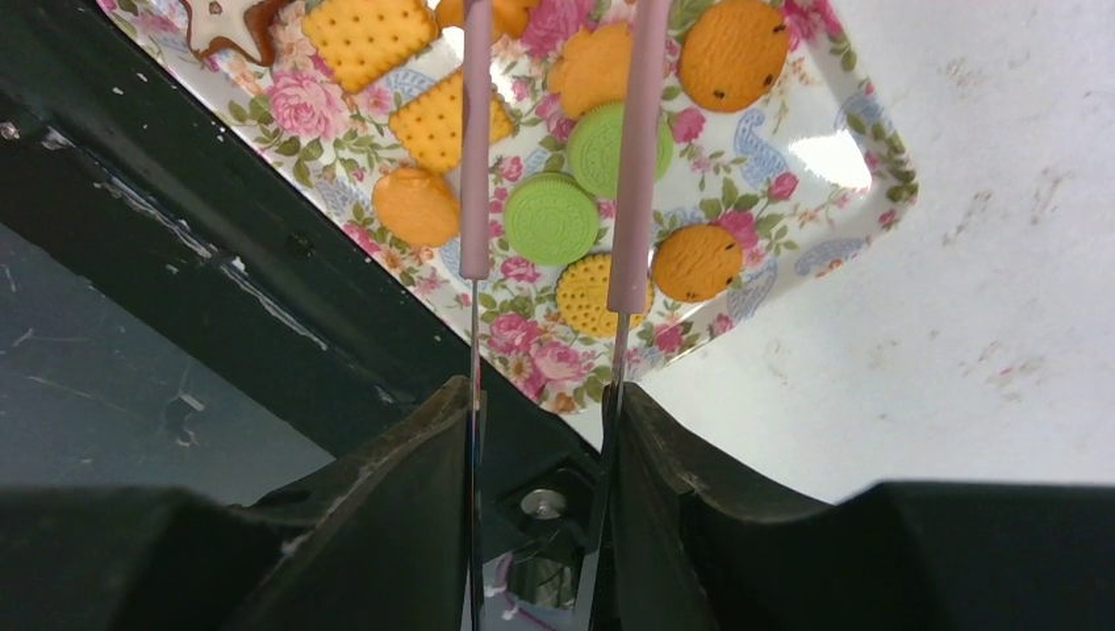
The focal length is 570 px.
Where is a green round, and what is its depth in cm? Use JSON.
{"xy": [551, 216], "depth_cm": 26.2}
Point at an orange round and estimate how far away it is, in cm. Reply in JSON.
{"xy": [736, 40], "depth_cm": 22.0}
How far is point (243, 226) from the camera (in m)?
0.287
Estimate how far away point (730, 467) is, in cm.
8.5
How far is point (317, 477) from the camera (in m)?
0.082
